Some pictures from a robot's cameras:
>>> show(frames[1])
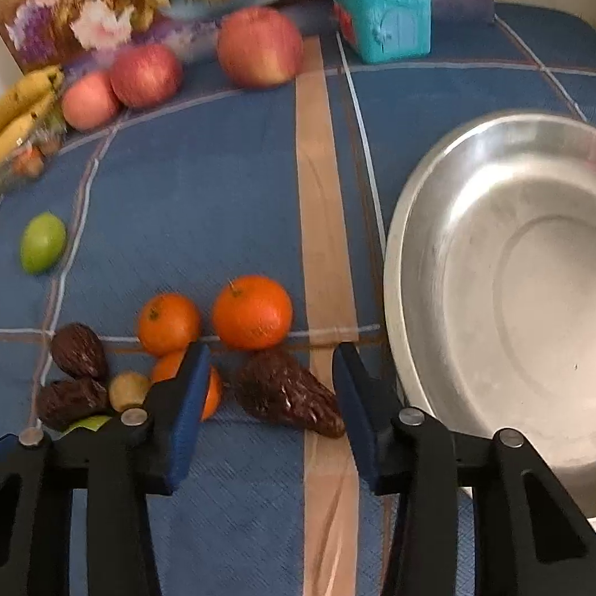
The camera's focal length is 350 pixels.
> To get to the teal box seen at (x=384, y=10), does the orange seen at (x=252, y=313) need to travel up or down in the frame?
up
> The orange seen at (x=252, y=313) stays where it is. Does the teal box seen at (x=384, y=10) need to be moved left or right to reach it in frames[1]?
left
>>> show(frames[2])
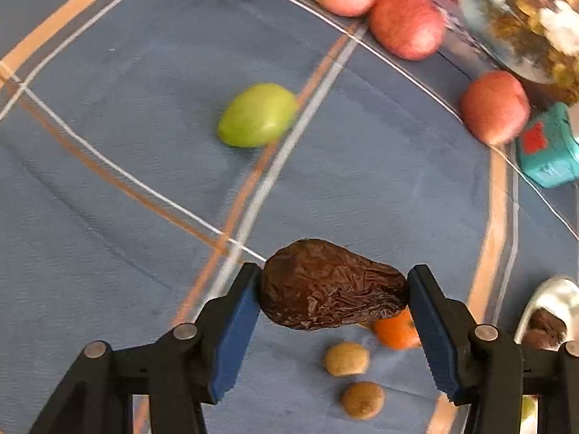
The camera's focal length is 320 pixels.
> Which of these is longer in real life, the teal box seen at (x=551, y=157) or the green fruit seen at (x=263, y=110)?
the teal box
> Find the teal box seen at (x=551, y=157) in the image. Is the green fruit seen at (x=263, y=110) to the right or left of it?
left
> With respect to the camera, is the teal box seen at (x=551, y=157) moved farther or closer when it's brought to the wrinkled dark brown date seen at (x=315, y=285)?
closer
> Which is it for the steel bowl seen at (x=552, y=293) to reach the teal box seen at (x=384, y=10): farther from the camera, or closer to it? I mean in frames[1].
farther
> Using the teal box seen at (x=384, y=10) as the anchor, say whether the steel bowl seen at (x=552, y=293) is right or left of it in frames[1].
right
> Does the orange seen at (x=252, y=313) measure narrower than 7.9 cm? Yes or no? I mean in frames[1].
yes
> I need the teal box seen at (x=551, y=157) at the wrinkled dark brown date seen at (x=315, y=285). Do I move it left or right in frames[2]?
left
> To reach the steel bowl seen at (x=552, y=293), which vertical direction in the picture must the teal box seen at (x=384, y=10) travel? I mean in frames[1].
down
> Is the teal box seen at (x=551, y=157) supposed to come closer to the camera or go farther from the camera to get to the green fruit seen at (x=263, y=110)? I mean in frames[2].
closer
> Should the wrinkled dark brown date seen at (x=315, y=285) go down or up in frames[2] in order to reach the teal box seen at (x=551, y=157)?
up
